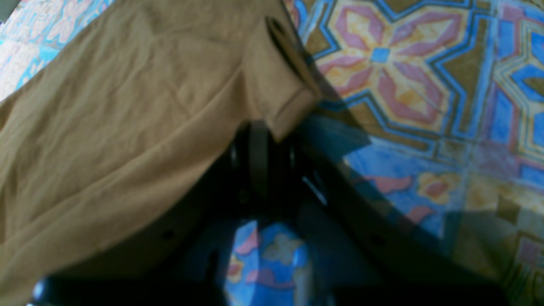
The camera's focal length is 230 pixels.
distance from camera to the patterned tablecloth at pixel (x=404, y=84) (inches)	5
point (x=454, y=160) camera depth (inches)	4
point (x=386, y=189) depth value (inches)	4
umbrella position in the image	umbrella not found
